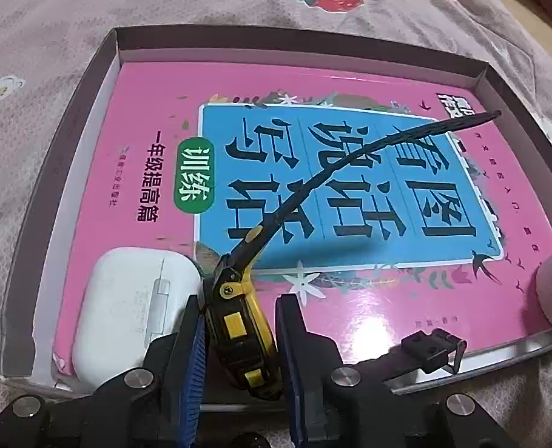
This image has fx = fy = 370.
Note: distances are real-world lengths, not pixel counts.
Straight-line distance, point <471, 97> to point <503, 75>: 11.2cm.
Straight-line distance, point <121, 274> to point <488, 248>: 18.4cm.
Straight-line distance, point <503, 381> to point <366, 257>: 9.4cm.
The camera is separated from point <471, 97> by 27.1cm.
